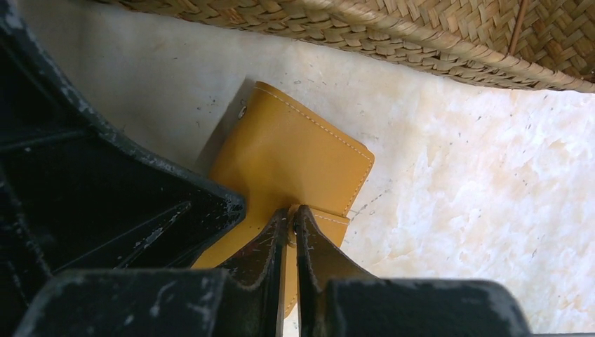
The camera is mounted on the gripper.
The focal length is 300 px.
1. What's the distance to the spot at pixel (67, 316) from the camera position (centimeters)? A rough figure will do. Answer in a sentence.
The estimated depth of the spot at pixel (67, 316) from the camera is 3 centimeters.
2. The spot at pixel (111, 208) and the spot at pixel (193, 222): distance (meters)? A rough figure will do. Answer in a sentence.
Taking depth into account, the spot at pixel (111, 208) and the spot at pixel (193, 222) are 0.03 meters apart.
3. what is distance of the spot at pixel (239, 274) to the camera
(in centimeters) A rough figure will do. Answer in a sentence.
Measured from the camera, the spot at pixel (239, 274) is 7 centimeters away.
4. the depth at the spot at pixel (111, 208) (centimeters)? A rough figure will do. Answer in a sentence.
From where the picture was taken, the spot at pixel (111, 208) is about 7 centimeters away.
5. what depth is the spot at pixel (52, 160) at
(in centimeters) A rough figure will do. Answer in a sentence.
In camera coordinates, the spot at pixel (52, 160) has a depth of 6 centimeters.
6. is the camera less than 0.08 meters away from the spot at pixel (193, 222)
no
